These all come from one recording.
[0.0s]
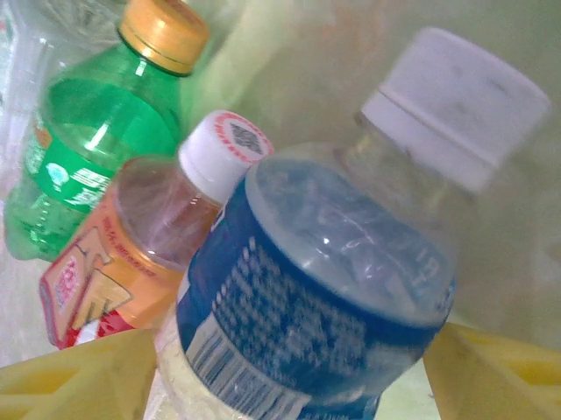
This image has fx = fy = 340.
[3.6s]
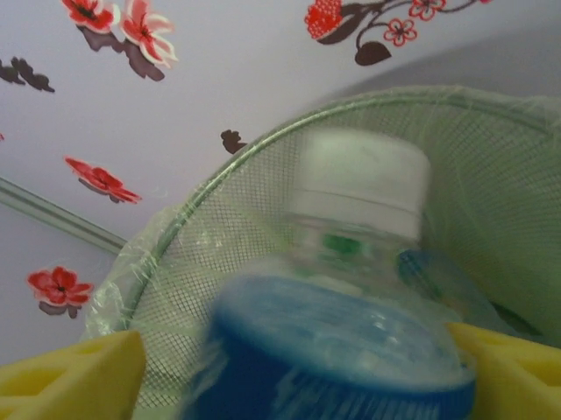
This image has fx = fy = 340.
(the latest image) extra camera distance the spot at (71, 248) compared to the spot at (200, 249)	42.4 cm
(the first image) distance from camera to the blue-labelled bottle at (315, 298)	6.8 cm
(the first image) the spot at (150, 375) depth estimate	9.1 cm
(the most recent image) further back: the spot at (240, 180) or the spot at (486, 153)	the spot at (240, 180)
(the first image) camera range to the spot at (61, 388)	6.3 cm
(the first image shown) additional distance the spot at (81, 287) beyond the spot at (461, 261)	2.9 cm
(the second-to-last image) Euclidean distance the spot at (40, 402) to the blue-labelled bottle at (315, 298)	5.2 cm
